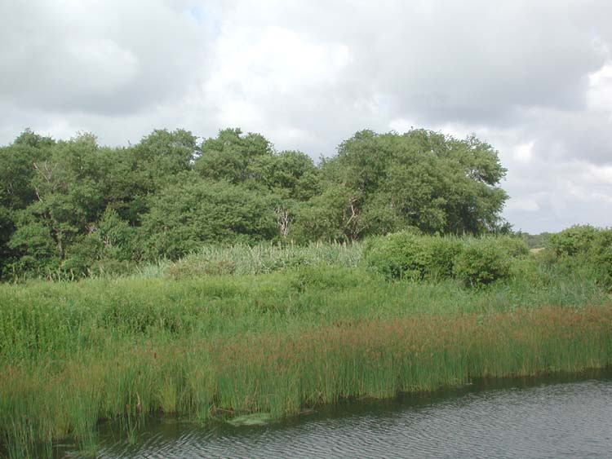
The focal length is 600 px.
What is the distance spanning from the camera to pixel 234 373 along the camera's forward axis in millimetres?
7980

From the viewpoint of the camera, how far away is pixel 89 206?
32469mm

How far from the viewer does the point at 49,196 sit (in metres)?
31.4

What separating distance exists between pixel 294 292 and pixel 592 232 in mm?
10099

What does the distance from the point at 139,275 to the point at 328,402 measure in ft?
47.9

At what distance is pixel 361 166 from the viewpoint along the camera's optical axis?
100ft

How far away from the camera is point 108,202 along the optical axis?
34406 mm

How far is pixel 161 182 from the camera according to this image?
35844mm

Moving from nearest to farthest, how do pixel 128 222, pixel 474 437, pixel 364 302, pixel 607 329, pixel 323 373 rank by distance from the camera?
pixel 474 437
pixel 323 373
pixel 607 329
pixel 364 302
pixel 128 222

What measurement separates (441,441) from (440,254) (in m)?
10.8

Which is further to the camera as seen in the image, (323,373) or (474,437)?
(323,373)

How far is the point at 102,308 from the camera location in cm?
1151

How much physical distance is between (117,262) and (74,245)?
3.11m

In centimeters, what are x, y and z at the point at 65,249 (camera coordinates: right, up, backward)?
(-1267, -103, -3141)

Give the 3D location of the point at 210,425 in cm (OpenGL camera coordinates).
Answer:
(-118, -245, -742)

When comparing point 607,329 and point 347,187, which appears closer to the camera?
point 607,329

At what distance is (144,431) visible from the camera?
23.9 feet

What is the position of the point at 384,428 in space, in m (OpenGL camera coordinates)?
(0.96, -2.42, -7.25)

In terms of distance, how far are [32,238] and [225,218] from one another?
10198 mm

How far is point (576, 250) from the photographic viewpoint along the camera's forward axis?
18562 mm

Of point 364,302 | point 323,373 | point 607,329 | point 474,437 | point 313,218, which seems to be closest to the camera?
point 474,437

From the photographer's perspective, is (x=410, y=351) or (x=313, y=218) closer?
(x=410, y=351)

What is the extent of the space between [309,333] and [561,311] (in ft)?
16.9
